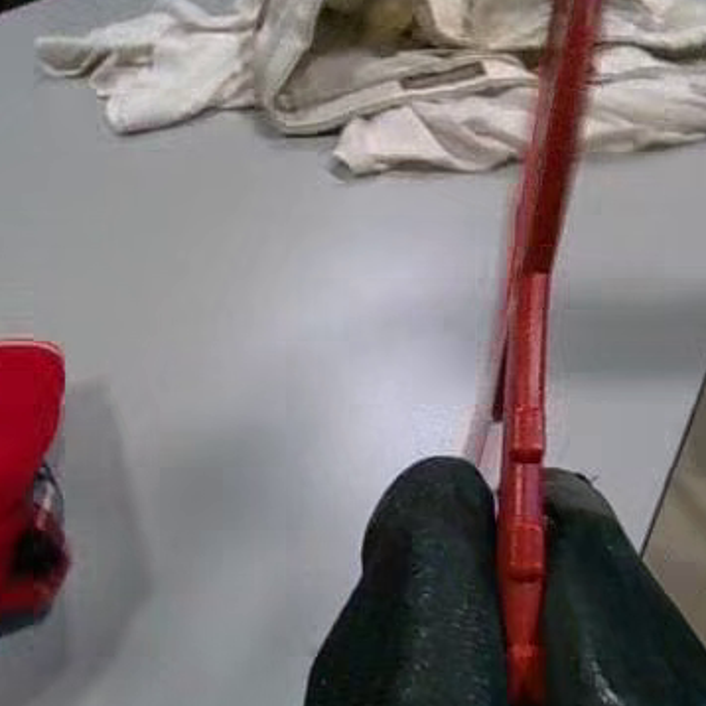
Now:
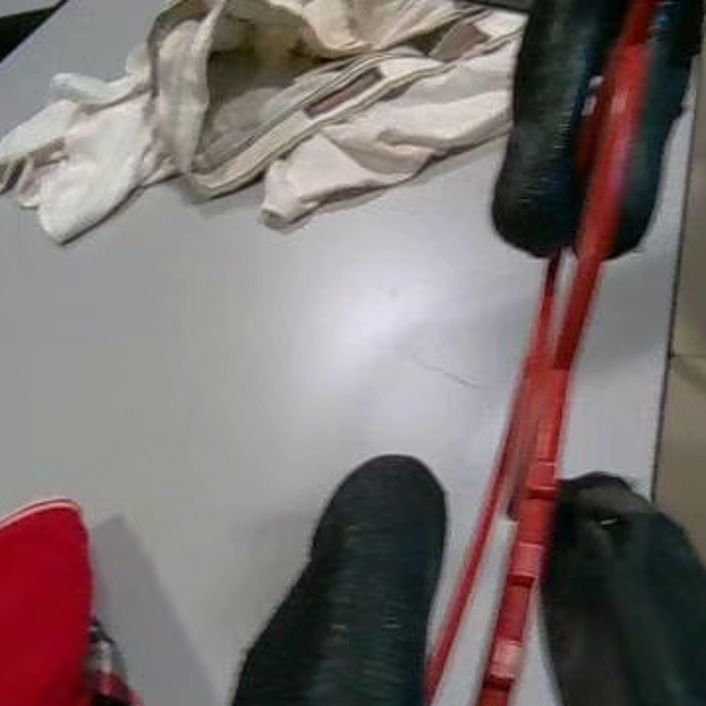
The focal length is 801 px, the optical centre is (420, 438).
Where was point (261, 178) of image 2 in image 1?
[338, 131]
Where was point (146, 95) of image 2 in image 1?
[248, 31]
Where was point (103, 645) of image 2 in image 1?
[48, 485]
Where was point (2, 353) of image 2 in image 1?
[30, 209]
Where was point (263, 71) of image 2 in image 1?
[368, 40]
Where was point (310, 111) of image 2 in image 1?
[405, 83]
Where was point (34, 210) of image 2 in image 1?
[104, 99]
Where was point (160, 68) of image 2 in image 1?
[273, 2]
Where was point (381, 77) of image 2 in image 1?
[482, 73]
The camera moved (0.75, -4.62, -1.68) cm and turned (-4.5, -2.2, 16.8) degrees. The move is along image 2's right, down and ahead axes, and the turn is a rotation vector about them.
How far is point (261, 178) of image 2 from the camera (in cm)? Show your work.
In image 1: (338, 131)
Lens distortion: small
Without the rotation = (338, 131) rotated by (4.5, 2.2, -16.8) degrees = (270, 93)
Disparity in y = 93 − 178 = -85 px
Pixels from centre = 93 − 438 = -345 px
Depth = (focal length × move down − pixels from centre × move ahead) ÷ disparity = (801 × (-4.62) − (-345) × (-1.68)) ÷ (-85) = (-3700.62 − 579.6) ÷ (-85) = -4280.22 ÷ (-85) = 50.4 cm
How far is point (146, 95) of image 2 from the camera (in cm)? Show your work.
In image 1: (248, 31)
Lens distortion: small
Without the rotation = (248, 31) rotated by (4.5, 2.2, -16.8) degrees = (150, 20)
Disparity in y = 20 − 95 = -75 px
Pixels from centre = 20 − 438 = -418 px
Depth = (focal length × move down − pixels from centre × move ahead) ÷ disparity = (801 × (-4.62) − (-418) × (-1.68)) ÷ (-75) = (-3700.62 − 702.24) ÷ (-75) = -4402.86 ÷ (-75) = 58.7 cm
